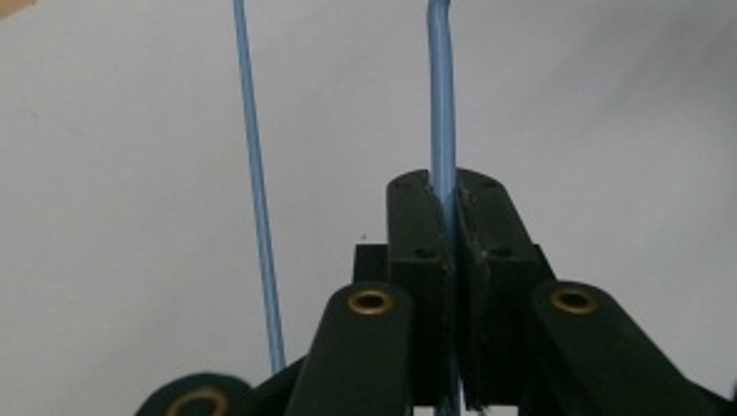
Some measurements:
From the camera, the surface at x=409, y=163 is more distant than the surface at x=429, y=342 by 20.2 centimetres.
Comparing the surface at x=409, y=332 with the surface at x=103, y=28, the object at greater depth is the surface at x=103, y=28.
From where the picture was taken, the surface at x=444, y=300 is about 8.1 centimetres away.
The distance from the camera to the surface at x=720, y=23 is 32.8 centimetres.
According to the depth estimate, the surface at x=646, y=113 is 29.4 centimetres from the camera.
